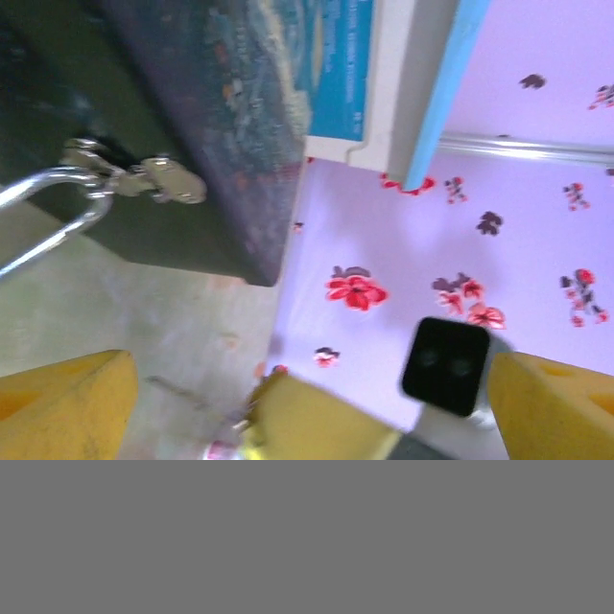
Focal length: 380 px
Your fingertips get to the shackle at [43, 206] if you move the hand 4.1 inches to the left, 0.4 inches up and 2.4 inches forward.
